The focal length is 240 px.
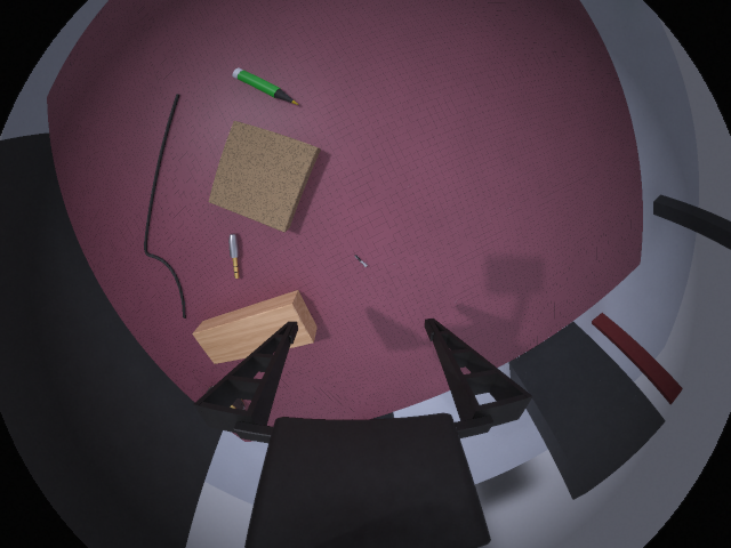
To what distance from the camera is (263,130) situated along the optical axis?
20.1 centimetres

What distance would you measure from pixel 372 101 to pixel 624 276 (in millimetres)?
607

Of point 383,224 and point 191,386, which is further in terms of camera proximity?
point 191,386

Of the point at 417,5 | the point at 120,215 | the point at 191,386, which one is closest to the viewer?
the point at 417,5

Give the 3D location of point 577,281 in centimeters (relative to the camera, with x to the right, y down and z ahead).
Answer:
(37.3, 1.3, 31.3)

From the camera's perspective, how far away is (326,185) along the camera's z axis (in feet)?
0.816

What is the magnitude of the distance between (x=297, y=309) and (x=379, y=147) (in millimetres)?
204

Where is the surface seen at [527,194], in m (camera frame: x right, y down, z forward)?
(0.210, -0.103, 0.256)

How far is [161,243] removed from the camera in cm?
26.2

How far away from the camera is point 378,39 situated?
17.9 centimetres

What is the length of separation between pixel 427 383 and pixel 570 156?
0.427m

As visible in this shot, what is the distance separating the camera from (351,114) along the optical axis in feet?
0.716

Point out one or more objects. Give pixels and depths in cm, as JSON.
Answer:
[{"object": "plug", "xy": [234, 252], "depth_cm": 26.3}, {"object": "marker", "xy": [262, 85], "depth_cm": 18.6}, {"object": "block", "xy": [254, 328], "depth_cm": 27.7}, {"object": "box", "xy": [263, 175], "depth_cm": 22.0}]

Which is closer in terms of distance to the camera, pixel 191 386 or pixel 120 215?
pixel 120 215

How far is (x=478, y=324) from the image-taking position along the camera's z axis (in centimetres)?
33.3

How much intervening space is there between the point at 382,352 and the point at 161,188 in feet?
1.289

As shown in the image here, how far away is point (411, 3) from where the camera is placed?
6.07 inches

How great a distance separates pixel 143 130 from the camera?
193 mm
